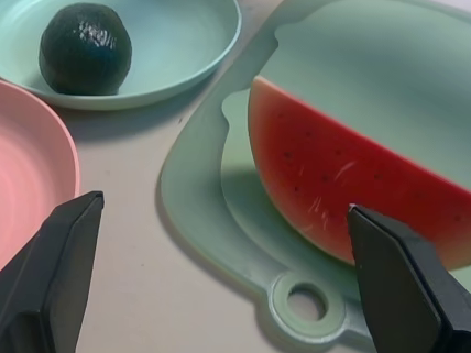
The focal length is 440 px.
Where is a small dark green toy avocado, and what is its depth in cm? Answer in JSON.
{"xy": [85, 47], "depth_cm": 25.8}
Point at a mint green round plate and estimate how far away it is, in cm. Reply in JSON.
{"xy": [178, 13], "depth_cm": 35.3}
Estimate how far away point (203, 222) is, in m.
0.23
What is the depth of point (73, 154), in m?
0.22
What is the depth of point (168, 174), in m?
0.25
